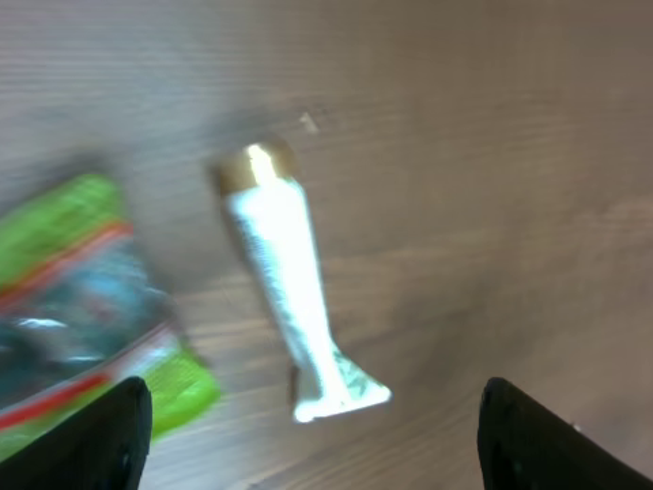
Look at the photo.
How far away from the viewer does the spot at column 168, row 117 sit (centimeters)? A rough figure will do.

28cm

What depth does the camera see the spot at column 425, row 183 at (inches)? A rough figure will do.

15in

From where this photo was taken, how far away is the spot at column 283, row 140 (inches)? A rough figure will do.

12in

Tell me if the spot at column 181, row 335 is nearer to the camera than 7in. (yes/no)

No

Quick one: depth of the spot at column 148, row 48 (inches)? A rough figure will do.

10in

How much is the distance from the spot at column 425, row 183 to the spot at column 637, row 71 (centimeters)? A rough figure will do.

30cm

